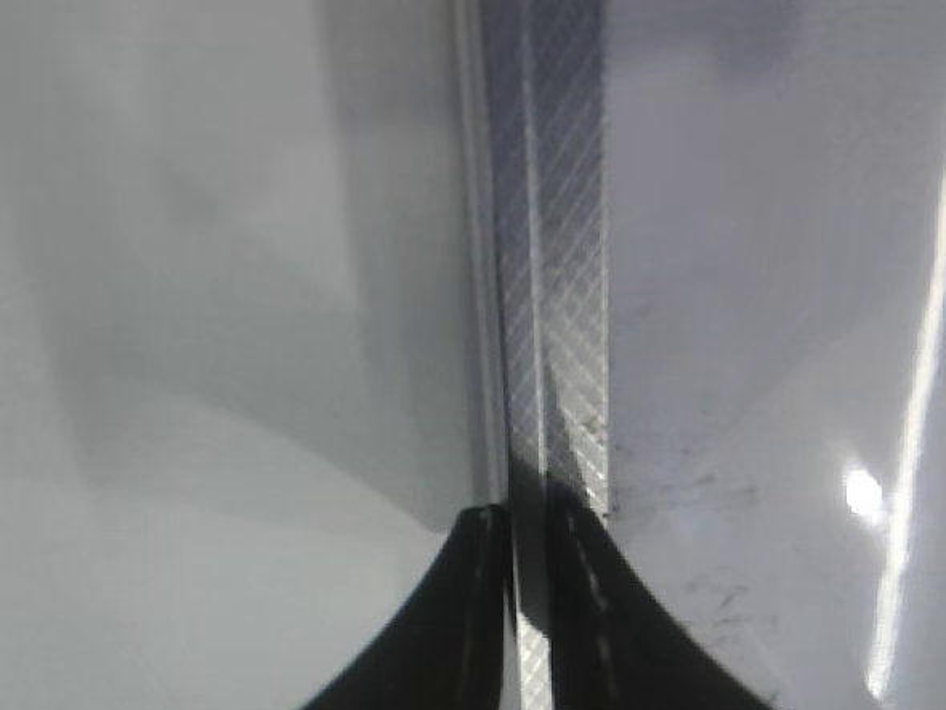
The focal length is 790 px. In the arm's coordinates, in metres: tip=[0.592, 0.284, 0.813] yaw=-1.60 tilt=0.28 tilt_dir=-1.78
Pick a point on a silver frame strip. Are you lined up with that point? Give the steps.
Silver frame strip: at (553, 289)
Going straight down, the gripper lands at: (527, 565)
Offset right in the picture ≈ 0.005 m
Offset up in the picture ≈ 0.043 m
Picture right, in the arm's axes = (cos(yaw), sin(yaw)) = (cos(-1.60), sin(-1.60)) = (-0.029, -1.000)
Picture up, in the arm's axes = (-sin(yaw), cos(yaw)) = (1.000, -0.029)
Move = offset right * picture right + offset up * picture up = 0.005 * (-0.029, -1.000) + 0.043 * (1.000, -0.029) = (0.043, -0.006) m
Goal = tip + move = (0.592, 0.284) + (0.043, -0.006) = (0.635, 0.278) m
Distance to move = sqrt(0.043^2 + (-0.006)^2) = 0.043 m
Lined up (within 0.02 m)? 0.043 >= 0.02, so no
